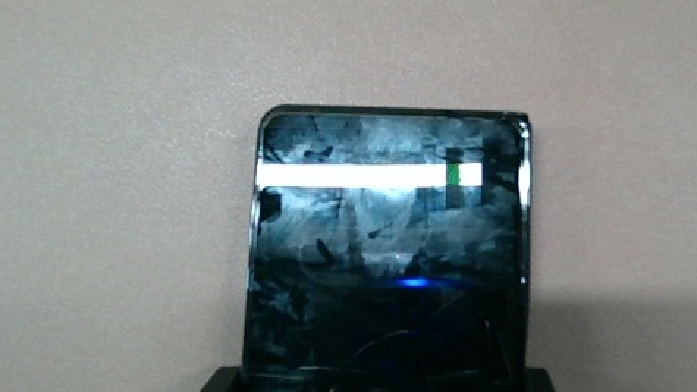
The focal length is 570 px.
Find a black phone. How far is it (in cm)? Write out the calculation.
Position in the image: (385, 332)
Edges: (247, 318), (526, 327)
Apparent size = sqrt((526 - 247)^2 + (327 - 318)^2) = 279 px
True size: about 7.0 cm
Distance from the camera = focal length * true size / apparent size = 570 * 7.0 / 279 = 14.3 cm
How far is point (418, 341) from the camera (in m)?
0.141
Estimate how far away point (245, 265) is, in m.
0.156
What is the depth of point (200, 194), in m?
0.158
